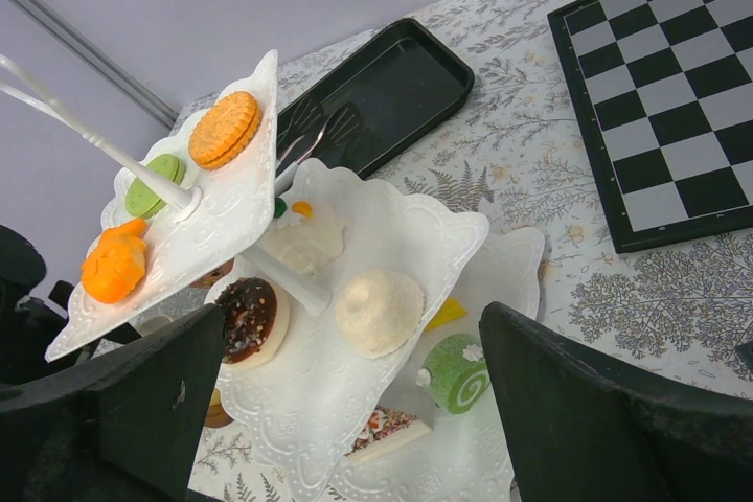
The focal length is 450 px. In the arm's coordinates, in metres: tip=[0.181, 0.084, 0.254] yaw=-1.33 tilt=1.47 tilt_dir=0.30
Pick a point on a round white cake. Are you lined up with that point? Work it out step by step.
Round white cake: pixel (379, 303)
Going straight down, the gripper lands at: (538, 440)
Error right in the picture: about -0.039 m
Error up in the picture: about 0.052 m
Picture right, in the arm's axes = (cos(yaw), sin(yaw)) = (cos(-1.33), sin(-1.33)) = (0.238, -0.971)
Picture up, in the arm's axes = (-sin(yaw), cos(yaw)) = (0.971, 0.238)
Move = error right * picture right + error up * picture up = -0.039 * (0.238, -0.971) + 0.052 * (0.971, 0.238) = (0.041, 0.050) m
Target = tip + move = (0.181, 0.084) + (0.041, 0.050) = (0.222, 0.134) m
Length of the move = sqrt(0.041^2 + 0.050^2) = 0.065 m
Lined up (within 0.02 m)? 0.065 >= 0.02, so no
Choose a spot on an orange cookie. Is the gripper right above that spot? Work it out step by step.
Orange cookie: pixel (222, 128)
Going straight down, the gripper lands at: (538, 440)
Error right in the picture: about -0.076 m
Error up in the picture: about 0.124 m
Picture right, in the arm's axes = (cos(yaw), sin(yaw)) = (cos(-1.33), sin(-1.33)) = (0.238, -0.971)
Picture up, in the arm's axes = (-sin(yaw), cos(yaw)) = (0.971, 0.238)
Move = error right * picture right + error up * picture up = -0.076 * (0.238, -0.971) + 0.124 * (0.971, 0.238) = (0.102, 0.103) m
Target = tip + move = (0.181, 0.084) + (0.102, 0.103) = (0.283, 0.187) m
Length of the move = sqrt(0.102^2 + 0.103^2) = 0.145 m
Lined up (within 0.02 m)? 0.145 >= 0.02, so no
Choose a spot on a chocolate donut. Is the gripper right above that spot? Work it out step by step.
Chocolate donut: pixel (253, 302)
Going straight down, the gripper lands at: (538, 440)
Error right in the picture: about -0.146 m
Error up in the picture: about 0.084 m
Picture right, in the arm's axes = (cos(yaw), sin(yaw)) = (cos(-1.33), sin(-1.33)) = (0.238, -0.971)
Picture up, in the arm's axes = (-sin(yaw), cos(yaw)) = (0.971, 0.238)
Move = error right * picture right + error up * picture up = -0.146 * (0.238, -0.971) + 0.084 * (0.971, 0.238) = (0.047, 0.162) m
Target = tip + move = (0.181, 0.084) + (0.047, 0.162) = (0.228, 0.246) m
Length of the move = sqrt(0.047^2 + 0.162^2) = 0.169 m
Lined up (within 0.02 m)? 0.169 >= 0.02, so no
